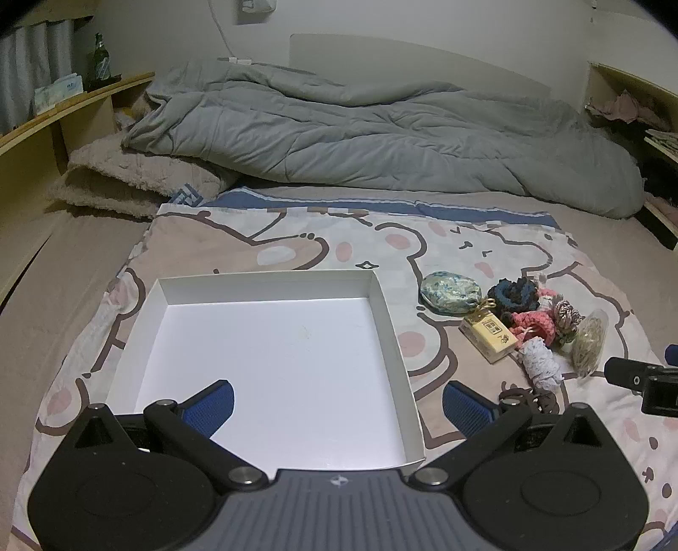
Comparing how far the spot at pixel 547,199 and the spot at pixel 220,104 are from the camera, the nearer is the spot at pixel 220,104.
A straight line from the spot at pixel 319,149 to the spot at pixel 78,261 would be 60.6 cm long.
Measured from the camera, the spot at pixel 287,159 sits behind the spot at pixel 78,261 by 20.0 cm.
The spot at pixel 319,149 lies at roughly 69.6 cm from the camera.
